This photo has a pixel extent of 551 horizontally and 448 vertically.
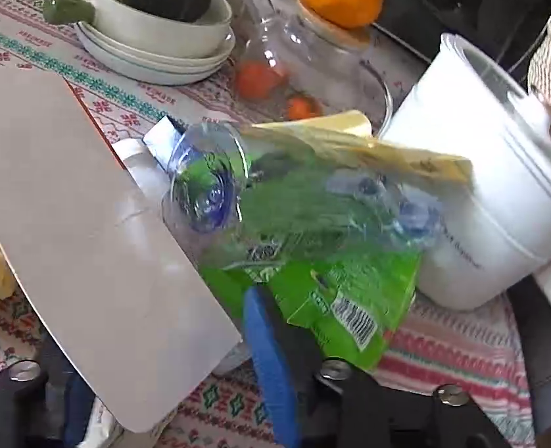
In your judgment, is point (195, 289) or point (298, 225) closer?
point (195, 289)

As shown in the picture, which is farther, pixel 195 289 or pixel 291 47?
pixel 291 47

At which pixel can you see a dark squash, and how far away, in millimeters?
(159, 12), 327 millimeters

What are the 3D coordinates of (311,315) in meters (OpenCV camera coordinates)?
(0.020, 0.047, 0.207)

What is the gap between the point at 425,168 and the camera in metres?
0.252

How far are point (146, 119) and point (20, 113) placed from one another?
245 mm

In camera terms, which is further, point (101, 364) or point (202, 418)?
point (202, 418)

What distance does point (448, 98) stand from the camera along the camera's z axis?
301mm

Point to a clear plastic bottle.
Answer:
[244, 189]

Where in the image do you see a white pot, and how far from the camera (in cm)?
(494, 202), 28.5 cm

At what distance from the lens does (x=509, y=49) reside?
1.393 feet

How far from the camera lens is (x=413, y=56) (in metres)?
0.466

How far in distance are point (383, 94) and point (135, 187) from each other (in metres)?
0.317

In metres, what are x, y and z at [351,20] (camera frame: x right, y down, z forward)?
(0.077, -0.181, 0.333)

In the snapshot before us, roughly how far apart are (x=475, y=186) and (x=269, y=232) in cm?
21.2

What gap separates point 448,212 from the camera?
0.311m

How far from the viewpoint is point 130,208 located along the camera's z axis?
12.5cm

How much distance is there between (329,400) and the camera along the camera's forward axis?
7.9 centimetres

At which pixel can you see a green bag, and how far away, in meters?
(330, 295), 0.223 meters

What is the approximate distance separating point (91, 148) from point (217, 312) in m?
0.071

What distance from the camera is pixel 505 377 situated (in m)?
0.374
